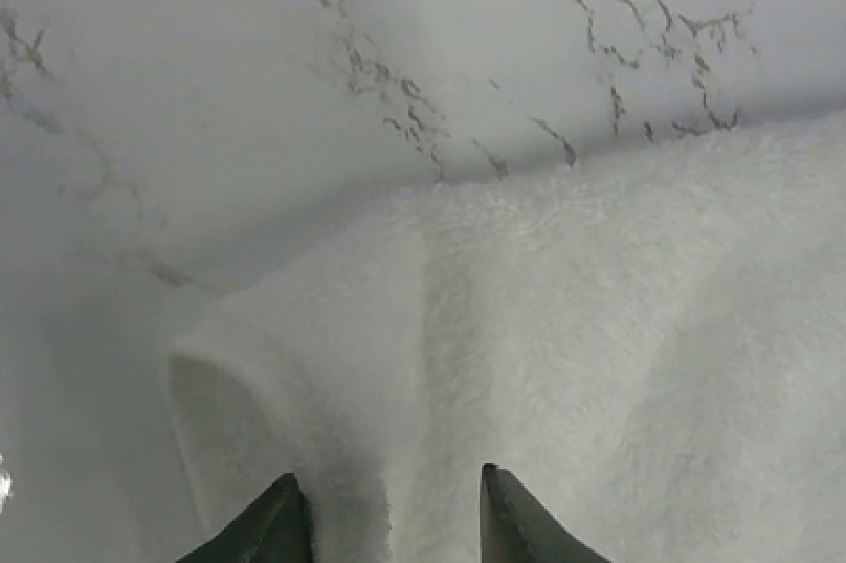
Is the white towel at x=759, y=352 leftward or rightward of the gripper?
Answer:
right
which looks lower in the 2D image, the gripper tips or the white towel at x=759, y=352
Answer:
the gripper tips
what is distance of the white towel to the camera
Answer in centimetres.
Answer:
18.9
